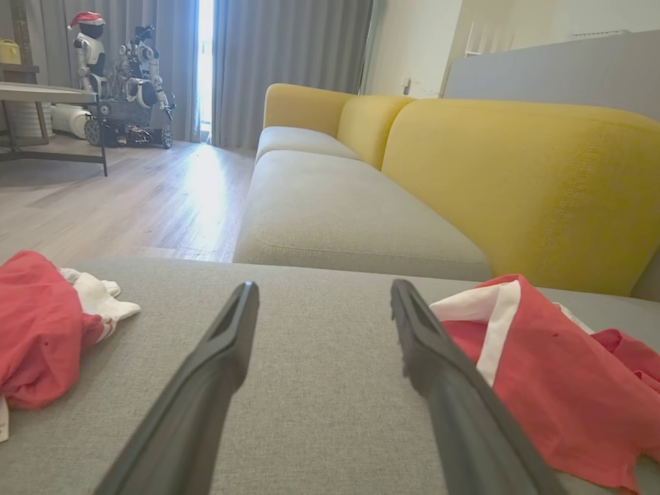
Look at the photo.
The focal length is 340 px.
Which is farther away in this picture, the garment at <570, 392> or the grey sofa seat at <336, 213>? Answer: The grey sofa seat.
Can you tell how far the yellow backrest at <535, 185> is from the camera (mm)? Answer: 712 mm.
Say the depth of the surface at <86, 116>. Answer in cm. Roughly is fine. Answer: 268 cm.
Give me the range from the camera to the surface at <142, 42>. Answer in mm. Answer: 2803 mm.
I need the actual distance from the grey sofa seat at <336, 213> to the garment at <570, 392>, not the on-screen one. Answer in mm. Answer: 592 mm.
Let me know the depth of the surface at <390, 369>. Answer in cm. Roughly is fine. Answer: 30 cm.
